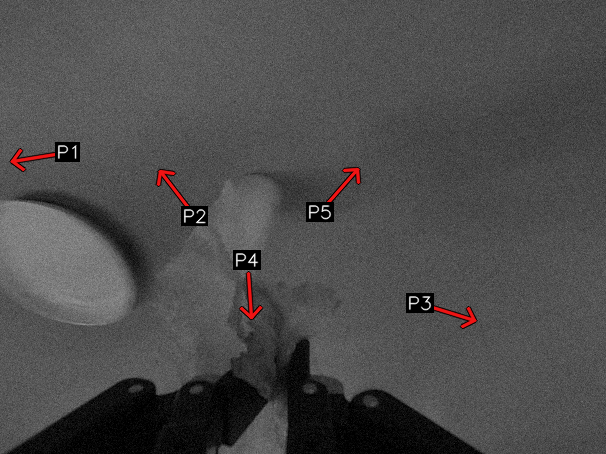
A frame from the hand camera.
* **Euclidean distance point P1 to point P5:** 38.3 cm
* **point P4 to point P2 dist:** 29.8 cm
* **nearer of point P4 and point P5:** point P4
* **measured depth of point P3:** 44.7 cm
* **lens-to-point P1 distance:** 40.8 cm
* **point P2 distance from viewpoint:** 39.0 cm
